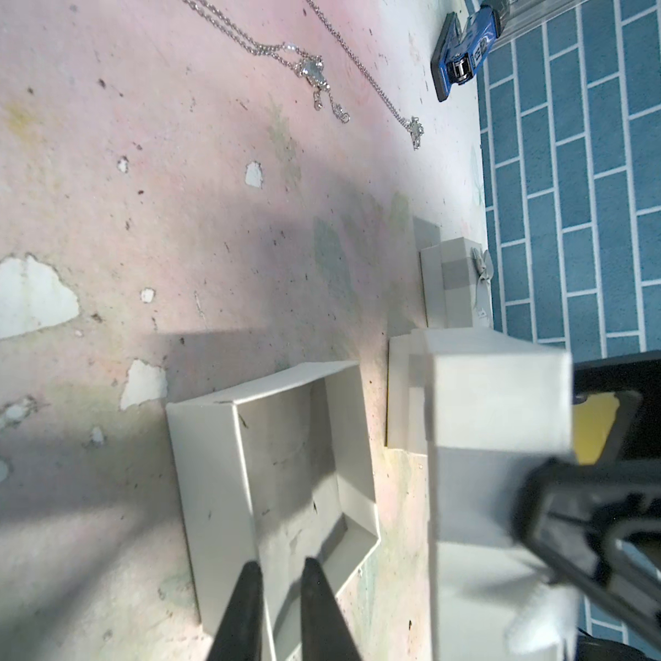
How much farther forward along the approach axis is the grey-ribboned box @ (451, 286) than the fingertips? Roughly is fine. 22cm
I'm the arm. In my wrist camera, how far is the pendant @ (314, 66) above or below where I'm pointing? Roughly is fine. 12cm up
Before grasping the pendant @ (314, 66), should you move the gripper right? yep
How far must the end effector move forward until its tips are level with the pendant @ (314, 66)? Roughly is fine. 17cm
